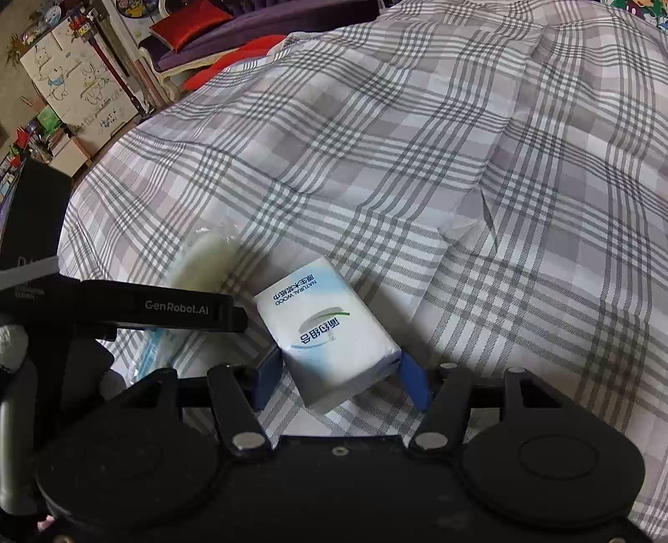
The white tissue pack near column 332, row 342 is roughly 4 cm across.
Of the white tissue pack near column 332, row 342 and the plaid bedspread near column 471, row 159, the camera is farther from the plaid bedspread.
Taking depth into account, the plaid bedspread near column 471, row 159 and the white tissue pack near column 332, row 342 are 20 cm apart.
